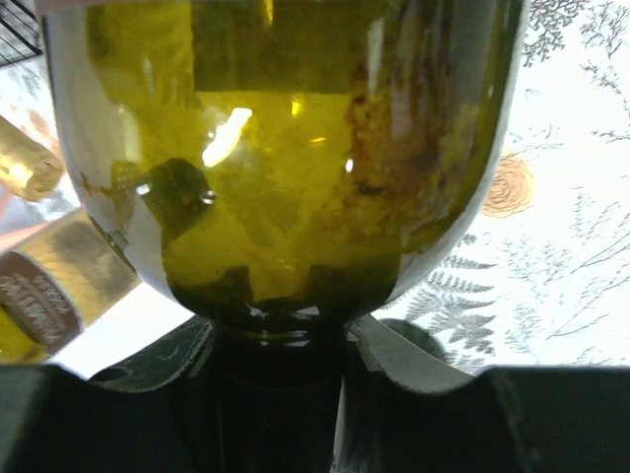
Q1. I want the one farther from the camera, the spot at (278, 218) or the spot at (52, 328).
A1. The spot at (52, 328)

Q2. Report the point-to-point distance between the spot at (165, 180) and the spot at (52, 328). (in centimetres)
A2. 24.0 centimeters

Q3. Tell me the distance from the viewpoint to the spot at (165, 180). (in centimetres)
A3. 6.8 centimeters

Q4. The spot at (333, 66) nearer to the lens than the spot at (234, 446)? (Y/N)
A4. Y

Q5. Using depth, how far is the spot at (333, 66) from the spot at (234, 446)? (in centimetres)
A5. 8.8 centimeters

